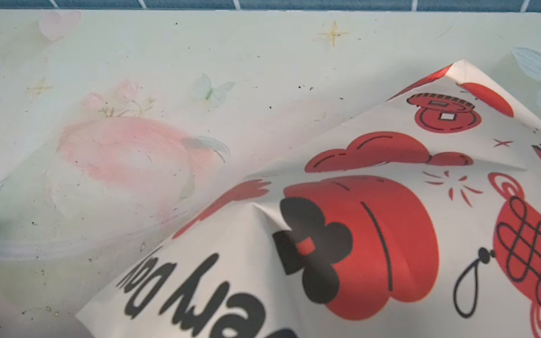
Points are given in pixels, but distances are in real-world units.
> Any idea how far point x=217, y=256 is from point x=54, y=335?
Roughly 0.303 m
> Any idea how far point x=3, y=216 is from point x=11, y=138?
Roughly 0.087 m
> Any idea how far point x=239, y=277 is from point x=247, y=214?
Roughly 0.019 m
